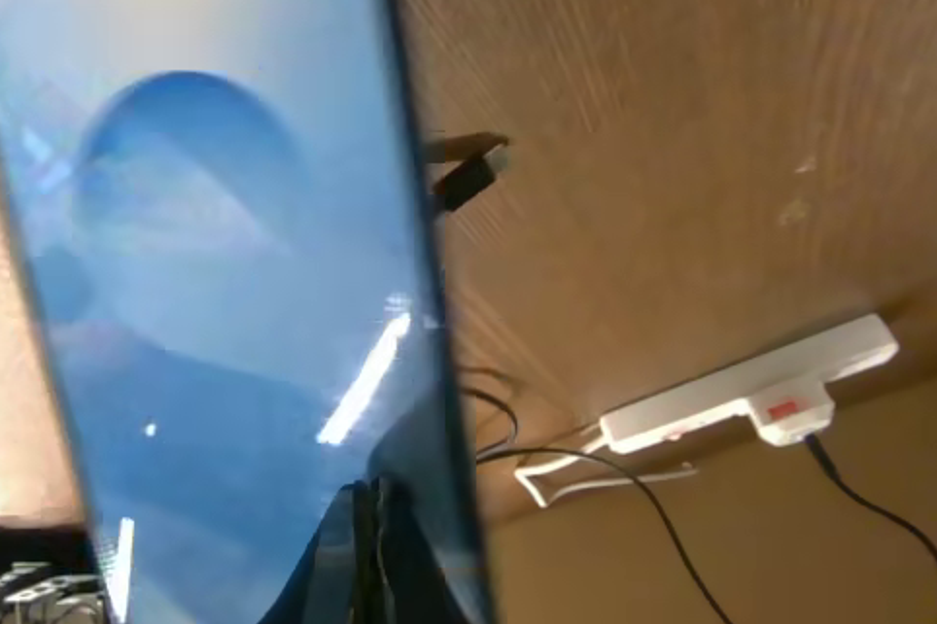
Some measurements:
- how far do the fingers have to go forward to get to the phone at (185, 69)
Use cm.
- Counting only the direction the gripper points, the phone at (185, 69) is ahead of the jaw tips by 6.6 cm.
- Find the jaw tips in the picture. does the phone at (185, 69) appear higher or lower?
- The phone at (185, 69) is higher in the picture.
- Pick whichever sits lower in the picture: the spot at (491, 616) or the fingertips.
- The spot at (491, 616) is lower in the picture.
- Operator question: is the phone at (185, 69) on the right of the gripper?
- no
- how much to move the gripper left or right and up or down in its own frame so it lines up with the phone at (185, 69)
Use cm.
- The alignment correction needed for the phone at (185, 69) in the tool frame is 4.0 cm to the left and 5.7 cm up.
